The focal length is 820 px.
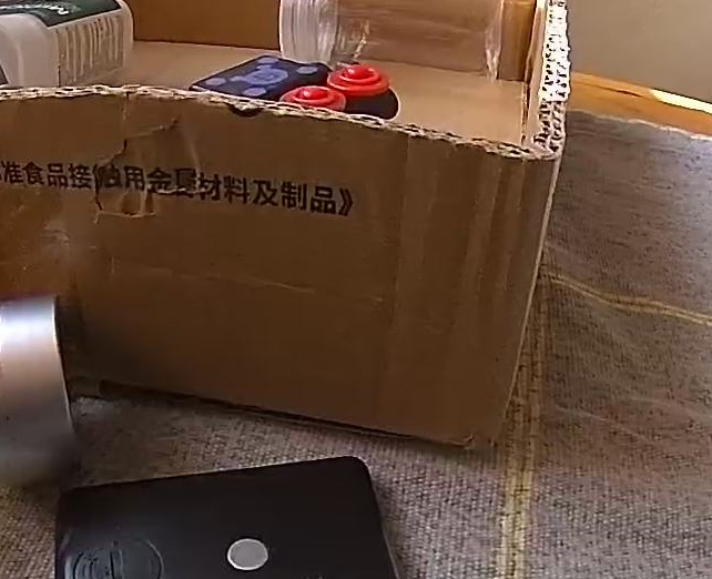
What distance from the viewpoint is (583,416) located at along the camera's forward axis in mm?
203

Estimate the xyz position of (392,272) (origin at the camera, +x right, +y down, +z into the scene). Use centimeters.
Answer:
(0.7, -0.3, 16.1)

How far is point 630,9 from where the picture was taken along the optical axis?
1.306 m

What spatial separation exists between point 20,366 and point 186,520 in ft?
0.149

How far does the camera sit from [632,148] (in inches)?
13.79

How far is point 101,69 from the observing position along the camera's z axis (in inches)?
12.10

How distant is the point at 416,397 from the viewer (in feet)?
0.583

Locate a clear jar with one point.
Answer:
(395, 12)

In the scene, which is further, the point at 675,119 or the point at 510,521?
the point at 675,119

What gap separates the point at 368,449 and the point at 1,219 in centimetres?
9.9

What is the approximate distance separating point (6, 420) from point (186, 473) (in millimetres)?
45

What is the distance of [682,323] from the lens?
244 mm

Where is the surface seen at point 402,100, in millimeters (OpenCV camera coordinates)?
(19, -80, 340)

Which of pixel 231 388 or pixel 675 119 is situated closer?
pixel 231 388

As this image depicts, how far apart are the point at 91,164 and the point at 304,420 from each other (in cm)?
7.8

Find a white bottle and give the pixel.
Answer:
(12, 40)

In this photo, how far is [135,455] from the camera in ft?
0.597

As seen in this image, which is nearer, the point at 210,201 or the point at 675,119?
the point at 210,201

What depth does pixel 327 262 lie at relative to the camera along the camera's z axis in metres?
0.163
